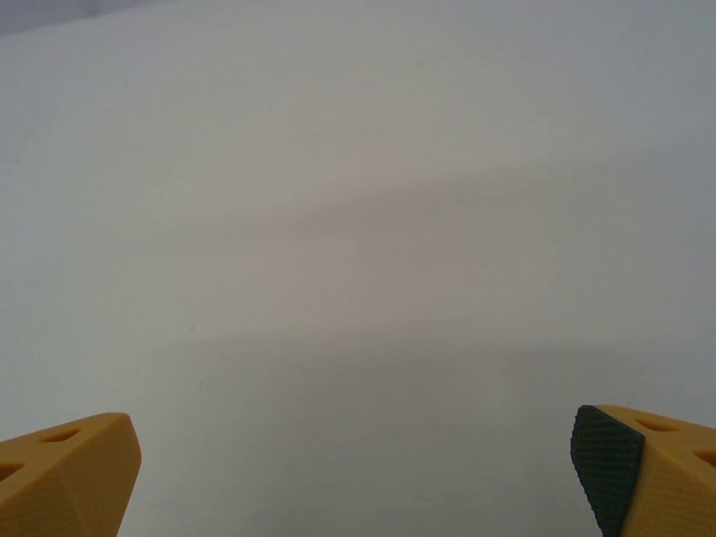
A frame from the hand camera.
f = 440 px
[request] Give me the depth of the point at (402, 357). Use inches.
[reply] 5.9 in
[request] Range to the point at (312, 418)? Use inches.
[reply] 5.6 in
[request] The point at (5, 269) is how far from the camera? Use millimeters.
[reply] 202 mm
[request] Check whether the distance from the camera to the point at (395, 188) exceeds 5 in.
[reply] Yep
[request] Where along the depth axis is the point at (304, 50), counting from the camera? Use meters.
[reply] 0.272 m
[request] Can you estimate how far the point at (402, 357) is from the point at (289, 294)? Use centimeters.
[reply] 5.1 cm
